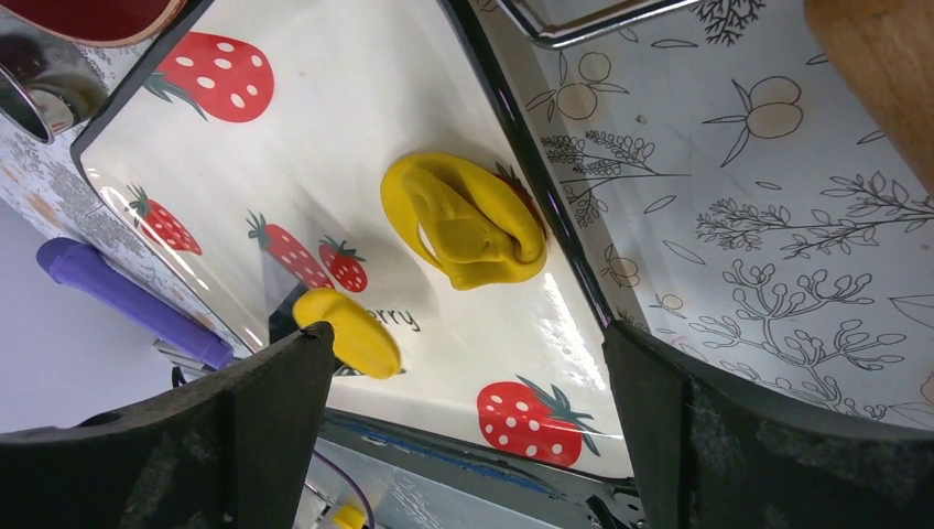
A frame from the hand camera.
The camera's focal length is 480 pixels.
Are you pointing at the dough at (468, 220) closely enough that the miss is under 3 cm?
Yes
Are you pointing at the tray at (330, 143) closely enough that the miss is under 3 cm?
No
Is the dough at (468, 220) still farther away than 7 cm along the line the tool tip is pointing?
No
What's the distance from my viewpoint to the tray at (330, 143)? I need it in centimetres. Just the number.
19.0
